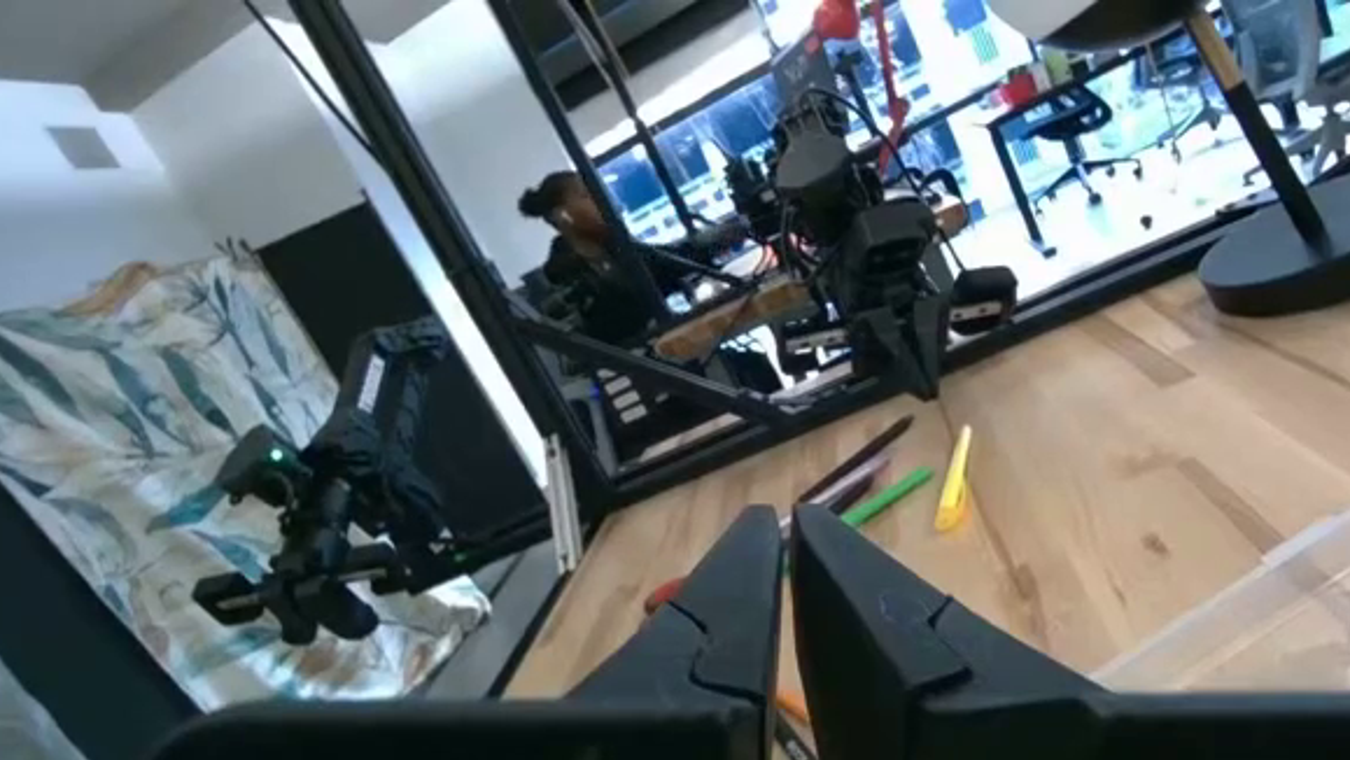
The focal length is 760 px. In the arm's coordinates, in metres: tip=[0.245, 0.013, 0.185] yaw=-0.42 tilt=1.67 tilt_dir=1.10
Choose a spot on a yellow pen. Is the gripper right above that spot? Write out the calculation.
Yellow pen: at (954, 488)
Going straight down, the gripper lands: below the picture
Offset right in the picture ≈ 0.066 m
Offset up in the picture ≈ 0.393 m
Picture right, in the arm's axes = (cos(yaw), sin(yaw)) = (cos(-0.42), sin(-0.42)) = (0.913, -0.408)
Picture up, in the arm's axes = (-sin(yaw), cos(yaw)) = (0.408, 0.913)
Move = offset right × picture right + offset up × picture up = 0.066 × (0.913, -0.408) + 0.393 × (0.408, 0.913) = (0.221, 0.332) m
Goal = tip + move = (0.245, 0.013) + (0.221, 0.332) = (0.466, 0.345) m
Distance to move = √(0.221² + 0.332²) = 0.399 m
Lined up (within 0.02 m)? 0.399 ≥ 0.02, so no
